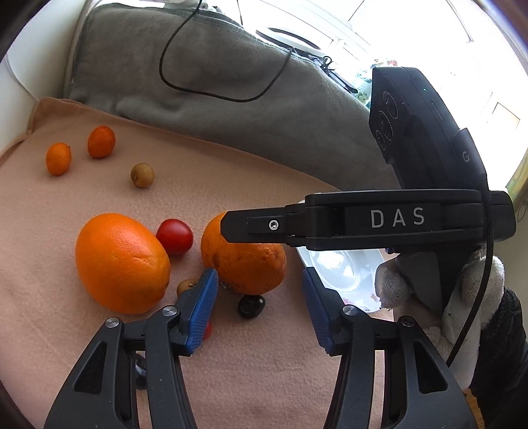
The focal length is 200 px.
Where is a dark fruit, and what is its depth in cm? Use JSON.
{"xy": [251, 306], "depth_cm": 15.4}
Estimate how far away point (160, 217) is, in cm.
18.5
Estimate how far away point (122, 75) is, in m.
0.193
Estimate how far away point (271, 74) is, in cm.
23.1
